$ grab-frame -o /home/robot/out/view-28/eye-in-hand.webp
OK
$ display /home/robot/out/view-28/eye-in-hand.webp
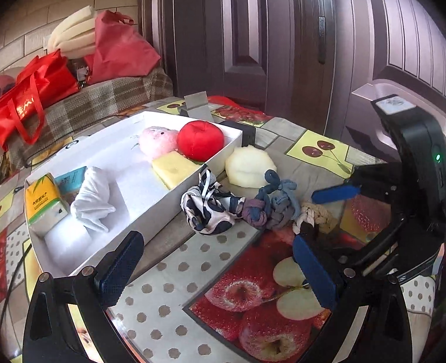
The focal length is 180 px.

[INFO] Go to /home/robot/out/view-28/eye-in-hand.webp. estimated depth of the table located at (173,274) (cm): 13
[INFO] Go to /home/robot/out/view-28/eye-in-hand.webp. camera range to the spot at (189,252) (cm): 15
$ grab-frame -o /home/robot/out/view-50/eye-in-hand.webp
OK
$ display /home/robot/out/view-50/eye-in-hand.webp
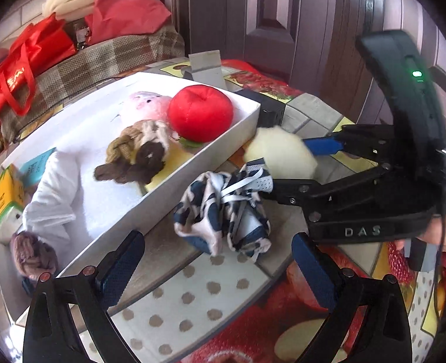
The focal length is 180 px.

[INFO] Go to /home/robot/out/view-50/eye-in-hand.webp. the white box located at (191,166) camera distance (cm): 12
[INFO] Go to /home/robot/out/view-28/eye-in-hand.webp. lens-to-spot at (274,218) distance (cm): 16
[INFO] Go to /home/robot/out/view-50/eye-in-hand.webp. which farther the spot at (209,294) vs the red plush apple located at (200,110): red plush apple located at (200,110)
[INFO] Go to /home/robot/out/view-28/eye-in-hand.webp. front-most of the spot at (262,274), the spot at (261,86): spot at (262,274)
